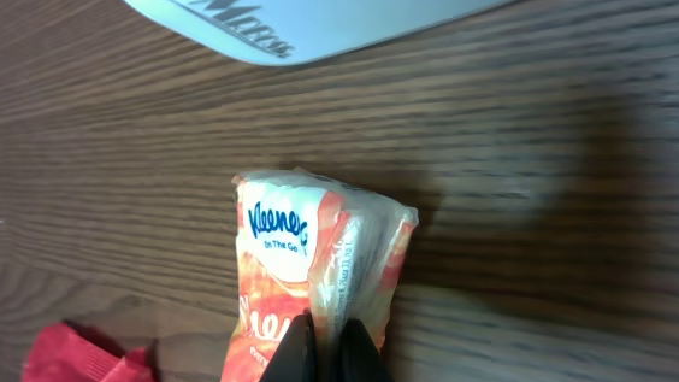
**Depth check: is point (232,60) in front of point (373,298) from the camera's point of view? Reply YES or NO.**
NO

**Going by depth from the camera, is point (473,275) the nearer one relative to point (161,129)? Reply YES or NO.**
YES

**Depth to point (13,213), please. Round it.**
9 inches

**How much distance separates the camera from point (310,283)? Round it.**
4 inches

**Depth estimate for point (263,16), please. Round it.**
4 inches

